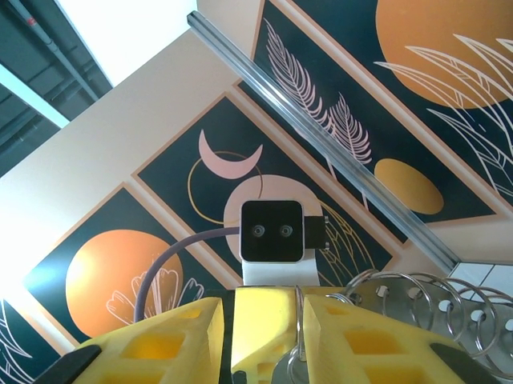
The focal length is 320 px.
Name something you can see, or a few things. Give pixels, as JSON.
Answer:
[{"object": "ring wire", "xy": [298, 320]}]

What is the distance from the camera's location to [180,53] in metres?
0.832

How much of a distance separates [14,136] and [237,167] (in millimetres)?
2434

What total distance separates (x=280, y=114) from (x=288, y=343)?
2.568 feet

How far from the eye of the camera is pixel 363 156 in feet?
2.549

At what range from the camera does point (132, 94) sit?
31.41 inches

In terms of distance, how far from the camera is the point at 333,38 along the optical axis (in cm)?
56.6

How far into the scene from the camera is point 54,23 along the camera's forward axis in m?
2.180

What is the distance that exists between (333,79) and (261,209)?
52.6cm

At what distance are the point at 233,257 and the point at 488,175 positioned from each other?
541 mm

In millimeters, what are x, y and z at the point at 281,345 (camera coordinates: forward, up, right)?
(110, -53, 9)

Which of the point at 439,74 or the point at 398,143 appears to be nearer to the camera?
the point at 439,74

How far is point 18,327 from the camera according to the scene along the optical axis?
683 millimetres

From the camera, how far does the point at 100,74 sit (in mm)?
2552

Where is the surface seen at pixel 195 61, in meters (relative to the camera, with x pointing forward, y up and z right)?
(0.835, 0.353, -0.160)

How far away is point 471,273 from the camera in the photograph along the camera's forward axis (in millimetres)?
700

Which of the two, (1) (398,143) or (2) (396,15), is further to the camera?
(1) (398,143)

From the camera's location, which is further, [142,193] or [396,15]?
[142,193]
